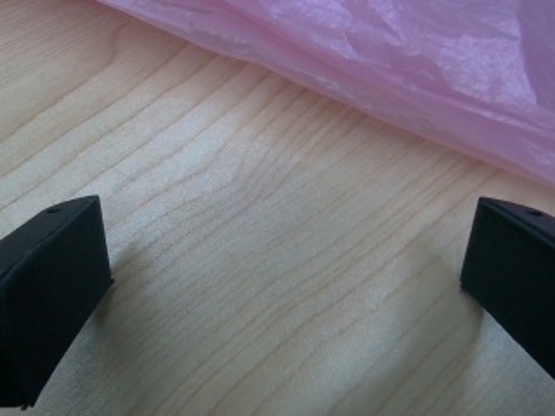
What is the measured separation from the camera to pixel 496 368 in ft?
0.303

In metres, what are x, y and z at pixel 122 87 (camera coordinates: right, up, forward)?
(-0.052, 0.040, 0.123)

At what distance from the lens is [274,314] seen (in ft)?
0.312

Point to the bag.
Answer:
(441, 70)

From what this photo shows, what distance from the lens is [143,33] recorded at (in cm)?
13.3

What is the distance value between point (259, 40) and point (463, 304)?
93mm

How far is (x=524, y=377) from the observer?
0.092 m

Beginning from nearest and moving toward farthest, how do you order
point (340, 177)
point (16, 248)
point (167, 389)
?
point (16, 248), point (167, 389), point (340, 177)

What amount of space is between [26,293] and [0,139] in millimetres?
79

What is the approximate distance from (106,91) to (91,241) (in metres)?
0.066

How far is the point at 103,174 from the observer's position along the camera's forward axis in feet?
0.357

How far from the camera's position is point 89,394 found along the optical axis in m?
0.085

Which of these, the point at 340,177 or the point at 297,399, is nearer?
the point at 297,399

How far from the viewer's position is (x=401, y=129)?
12.1cm

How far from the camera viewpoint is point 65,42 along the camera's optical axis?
0.129 m

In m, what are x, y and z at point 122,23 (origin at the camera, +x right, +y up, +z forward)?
(-0.057, 0.068, 0.134)

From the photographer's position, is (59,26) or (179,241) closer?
(179,241)

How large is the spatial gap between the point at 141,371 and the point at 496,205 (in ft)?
0.287
